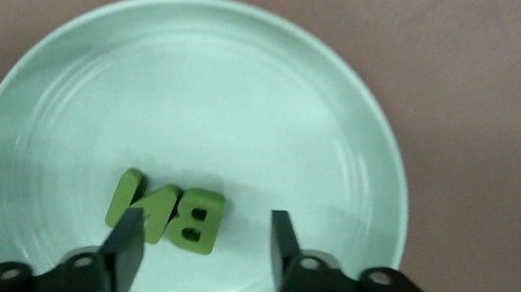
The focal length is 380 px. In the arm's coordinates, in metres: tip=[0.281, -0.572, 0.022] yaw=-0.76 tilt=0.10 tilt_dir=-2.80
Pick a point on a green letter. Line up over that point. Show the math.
Green letter: at (193, 229)
Spot straight below the gripper: (209, 224)
Error right in the picture ≈ -0.009 m
Error up in the picture ≈ -0.005 m
Picture right, in the arm's axes = (cos(yaw), sin(yaw)) = (cos(-0.76), sin(-0.76)) = (0.725, -0.689)
Picture up, in the arm's axes = (-sin(yaw), cos(yaw)) = (0.689, 0.725)
Move = error right × picture right + error up × picture up = -0.009 × (0.725, -0.689) + (-0.005) × (0.689, 0.725) = (-0.010, 0.003) m
Goal = tip + move = (0.281, -0.572) + (-0.010, 0.003) = (0.271, -0.569) m
Length of the move = √((-0.010)² + 0.003²) = 0.010 m
Lined up before moving (within 0.02 m)? 0.010 < 0.02, so yes
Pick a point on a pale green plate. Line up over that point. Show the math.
Pale green plate: at (198, 91)
Spot straight below the gripper: (209, 224)
Error right in the picture ≈ -0.005 m
Error up in the picture ≈ 0.062 m
Picture right, in the arm's axes = (cos(yaw), sin(yaw)) = (cos(-0.76), sin(-0.76)) = (0.725, -0.689)
Picture up, in the arm's axes = (-sin(yaw), cos(yaw)) = (0.689, 0.725)
Move = error right × picture right + error up × picture up = -0.005 × (0.725, -0.689) + 0.062 × (0.689, 0.725) = (0.039, 0.048) m
Goal = tip + move = (0.281, -0.572) + (0.039, 0.048) = (0.320, -0.524) m
Length of the move = √(0.039² + 0.048²) = 0.062 m
Lined up before moving (within 0.02 m)? 0.062 ≥ 0.02, so no
